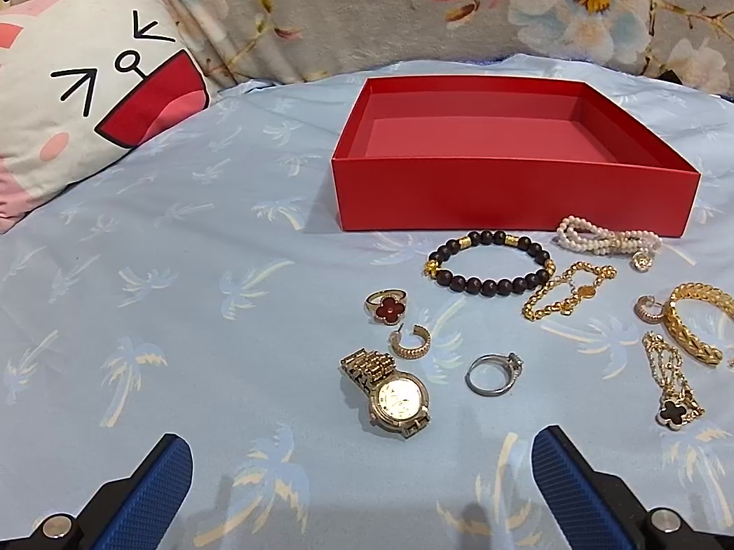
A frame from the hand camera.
The distance between the lens and the cartoon pillow at (x=64, y=79) is 381 millimeters.
The gold watch at (x=399, y=396) has a width of 20 millimeters.
The distance from the camera to the small earring at (x=418, y=329) is 196 millimeters.
Lengthwise, the gold watch at (x=399, y=396) comes in at around 38 millimeters.
